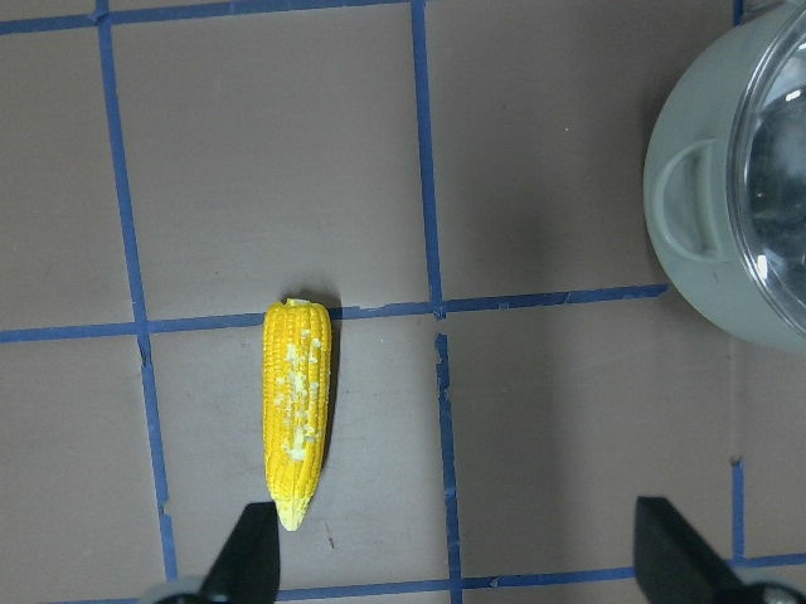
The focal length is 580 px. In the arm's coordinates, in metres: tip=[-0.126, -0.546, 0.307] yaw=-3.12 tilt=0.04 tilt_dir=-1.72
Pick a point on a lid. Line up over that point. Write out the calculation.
Lid: pixel (768, 162)
Spot straight below the gripper: (422, 347)
Error right in the image ≈ 0.246 m
Error up in the image ≈ 0.134 m
Image right, in the arm's axes = (cos(yaw), sin(yaw)) = (cos(-3.12), sin(-3.12)) = (-1.000, -0.022)
Image up, in the arm's axes = (-sin(yaw), cos(yaw)) = (0.022, -1.000)
Move = error right · image right + error up · image up = 0.246 · (-1.000, -0.022) + 0.134 · (0.022, -1.000) = (-0.243, -0.139) m
Goal = tip + move = (-0.126, -0.546) + (-0.243, -0.139) = (-0.369, -0.685) m
Distance to move = √((-0.243)² + (-0.139)²) = 0.280 m
Lined up before the move (within 0.02 m)? 0.280 ≥ 0.02, so no
